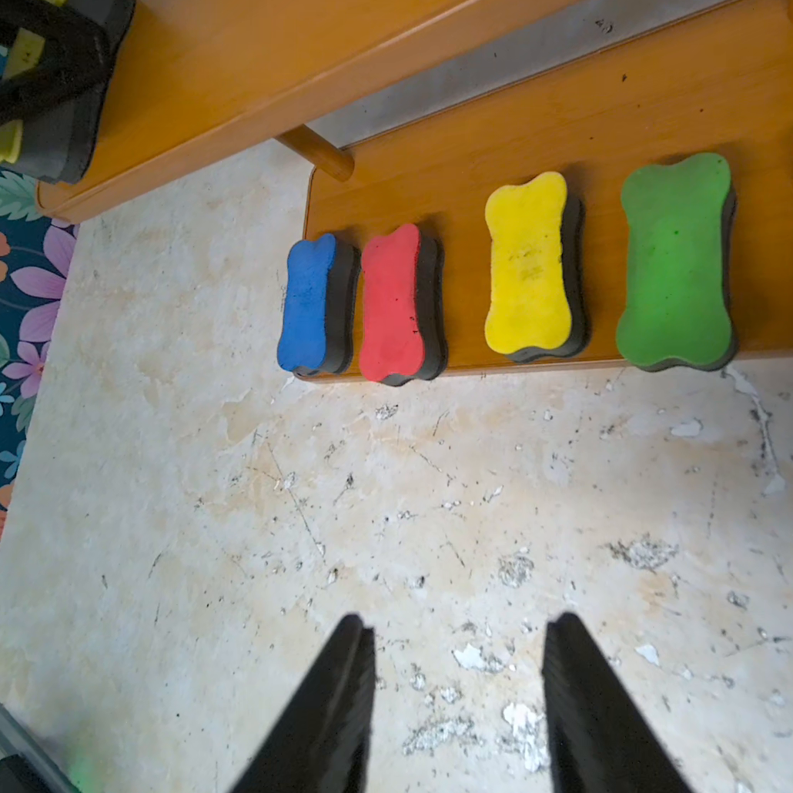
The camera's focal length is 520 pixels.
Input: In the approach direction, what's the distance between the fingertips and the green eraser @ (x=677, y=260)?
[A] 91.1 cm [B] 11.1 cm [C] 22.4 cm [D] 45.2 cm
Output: B
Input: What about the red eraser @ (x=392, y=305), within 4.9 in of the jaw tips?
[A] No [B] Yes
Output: A
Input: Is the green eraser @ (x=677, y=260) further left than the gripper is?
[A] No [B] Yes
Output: A
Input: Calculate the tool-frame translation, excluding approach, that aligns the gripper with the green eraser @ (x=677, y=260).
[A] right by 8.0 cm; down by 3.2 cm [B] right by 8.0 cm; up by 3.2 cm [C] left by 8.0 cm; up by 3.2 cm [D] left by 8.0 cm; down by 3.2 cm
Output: B
